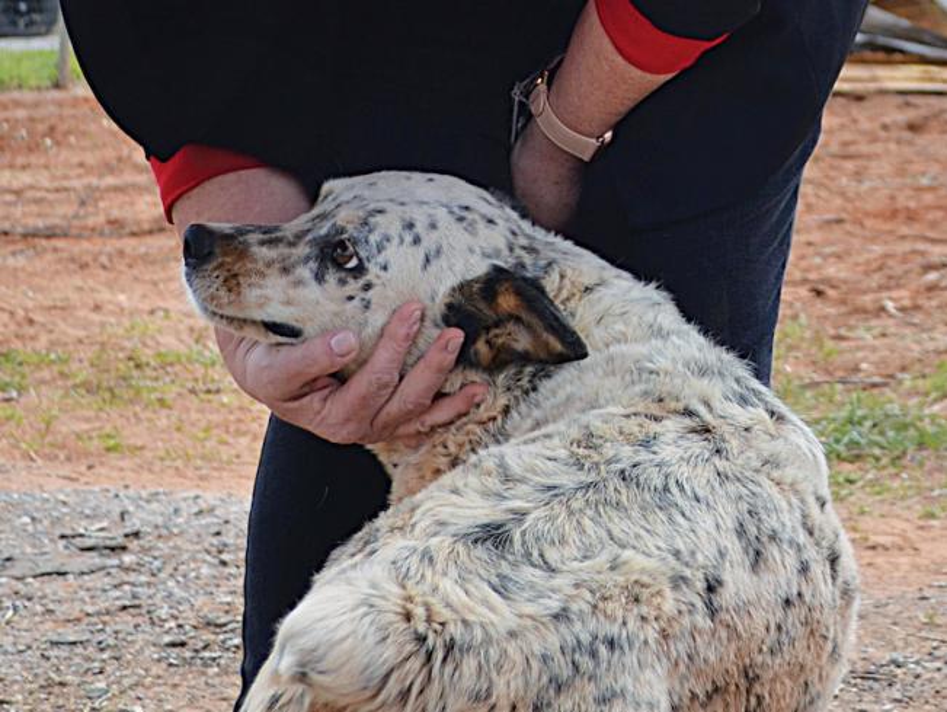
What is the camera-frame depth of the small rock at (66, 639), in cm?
457.0
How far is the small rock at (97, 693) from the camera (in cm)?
427.7
